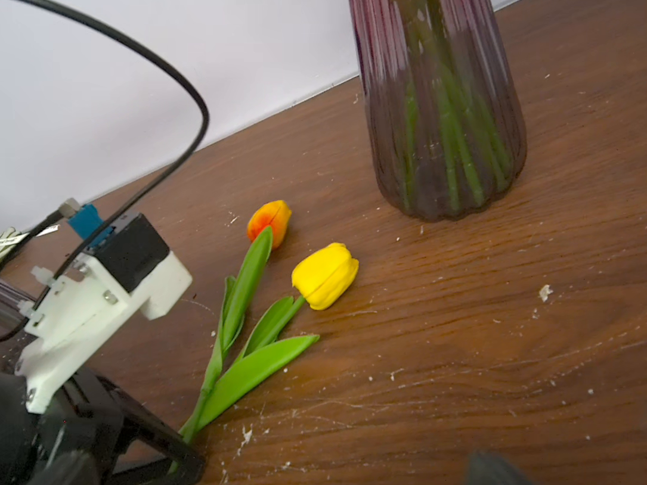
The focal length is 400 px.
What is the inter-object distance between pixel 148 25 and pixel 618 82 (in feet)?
1.61

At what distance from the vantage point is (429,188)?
28.6cm

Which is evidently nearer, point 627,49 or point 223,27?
point 627,49

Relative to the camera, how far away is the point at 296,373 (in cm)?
26.3

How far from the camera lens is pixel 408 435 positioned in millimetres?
216

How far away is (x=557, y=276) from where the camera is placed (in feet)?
0.82

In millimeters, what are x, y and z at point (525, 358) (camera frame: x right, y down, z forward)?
(100, 56, 225)

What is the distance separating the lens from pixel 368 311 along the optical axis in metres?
0.28

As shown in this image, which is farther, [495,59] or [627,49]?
[627,49]

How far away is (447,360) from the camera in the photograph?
23.7 cm

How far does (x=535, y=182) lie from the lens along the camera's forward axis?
11.89 inches

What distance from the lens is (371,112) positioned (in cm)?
27.8

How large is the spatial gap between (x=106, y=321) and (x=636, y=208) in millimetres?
299

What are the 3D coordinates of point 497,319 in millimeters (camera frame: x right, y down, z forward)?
(95, 40, 244)

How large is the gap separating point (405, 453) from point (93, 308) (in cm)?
17.0

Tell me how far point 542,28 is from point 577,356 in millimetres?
341
